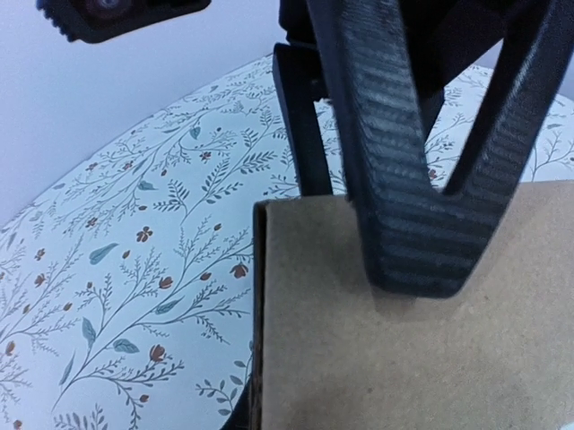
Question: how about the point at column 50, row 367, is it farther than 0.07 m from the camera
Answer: Yes

